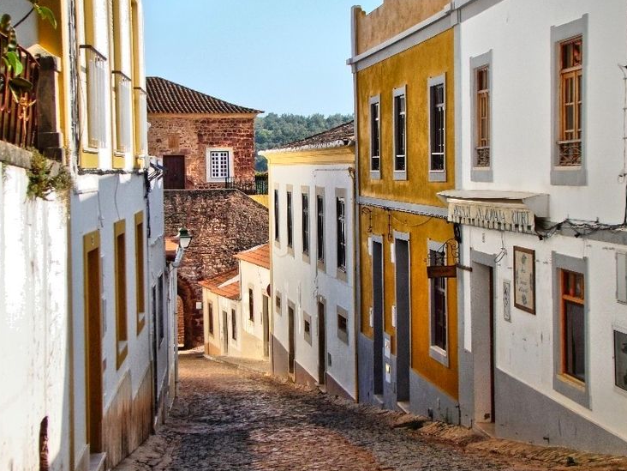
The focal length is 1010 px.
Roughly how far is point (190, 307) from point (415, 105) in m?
24.9

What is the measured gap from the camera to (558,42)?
10416 millimetres

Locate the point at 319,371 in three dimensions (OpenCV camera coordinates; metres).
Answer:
(0.15, 3.11, 23.24)

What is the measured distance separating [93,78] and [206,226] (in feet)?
95.0

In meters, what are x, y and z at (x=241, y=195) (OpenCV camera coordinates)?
(-2.76, -1.55, 38.91)

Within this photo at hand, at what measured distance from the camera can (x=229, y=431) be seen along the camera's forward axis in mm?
15388

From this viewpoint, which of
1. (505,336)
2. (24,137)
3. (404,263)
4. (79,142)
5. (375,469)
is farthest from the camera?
(404,263)

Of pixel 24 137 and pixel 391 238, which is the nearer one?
pixel 24 137

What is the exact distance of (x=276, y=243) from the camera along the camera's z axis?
28.3 metres

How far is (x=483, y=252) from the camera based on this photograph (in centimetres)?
1294

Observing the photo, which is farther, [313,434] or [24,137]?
[313,434]

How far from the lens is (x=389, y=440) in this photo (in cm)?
1324

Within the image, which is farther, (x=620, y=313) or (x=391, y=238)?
(x=391, y=238)

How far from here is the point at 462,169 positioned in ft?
45.1

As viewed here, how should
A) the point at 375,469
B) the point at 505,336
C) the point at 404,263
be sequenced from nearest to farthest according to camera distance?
the point at 375,469 → the point at 505,336 → the point at 404,263

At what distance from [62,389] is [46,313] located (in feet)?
2.96

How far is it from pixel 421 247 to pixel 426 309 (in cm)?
96

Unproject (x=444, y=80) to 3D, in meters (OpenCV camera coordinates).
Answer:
(1.87, -2.21, 14.44)

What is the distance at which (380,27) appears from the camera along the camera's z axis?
717 inches

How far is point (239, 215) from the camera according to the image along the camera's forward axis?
38941 mm

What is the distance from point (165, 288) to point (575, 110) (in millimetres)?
11591

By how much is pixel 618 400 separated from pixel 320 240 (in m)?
13.9

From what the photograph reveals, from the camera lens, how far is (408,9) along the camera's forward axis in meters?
16.2
